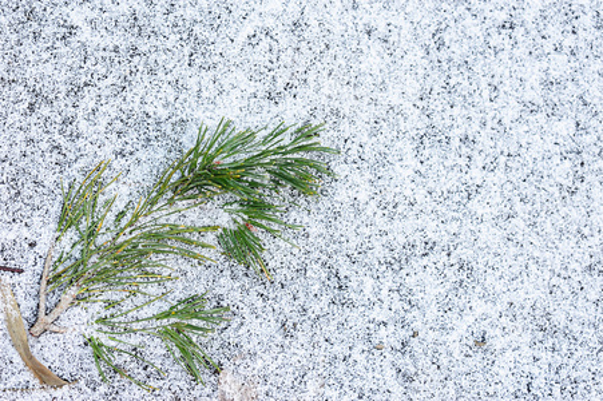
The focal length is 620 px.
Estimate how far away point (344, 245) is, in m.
0.44
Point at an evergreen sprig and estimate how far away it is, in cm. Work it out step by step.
Location: (154, 238)
Edge pixels: (34, 334), (320, 126)
Size in the image = sqrt((320 - 34)**2 + (334 - 126)**2) = 354 px
Physical size ~ 24.0 cm
Depth = focal length * physical size / size in the image = 620 * 24.0 / 354 = 42.0 cm
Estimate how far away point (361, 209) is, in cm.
44.1
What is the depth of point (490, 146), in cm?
44.6
